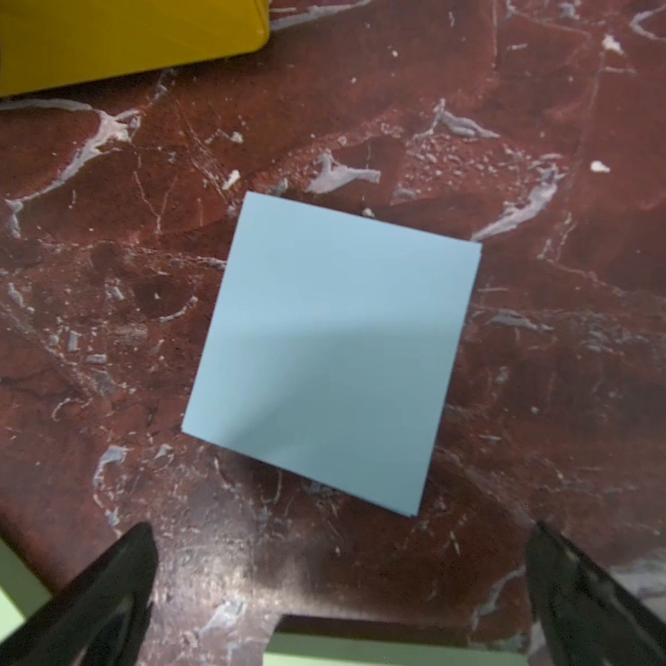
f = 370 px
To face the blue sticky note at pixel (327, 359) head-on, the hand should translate 0.004 meters to the left and 0.027 meters up.
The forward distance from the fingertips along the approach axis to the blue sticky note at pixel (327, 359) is 0.038 meters.
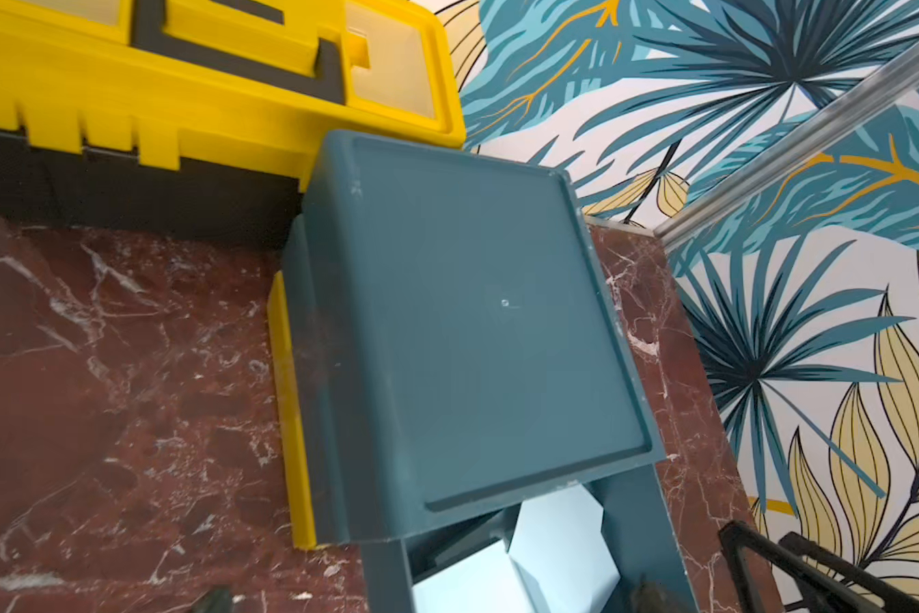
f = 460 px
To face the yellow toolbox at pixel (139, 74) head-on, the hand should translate 0.171 meters to the left and 0.098 meters up.
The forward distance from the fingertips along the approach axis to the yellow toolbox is 0.238 meters.
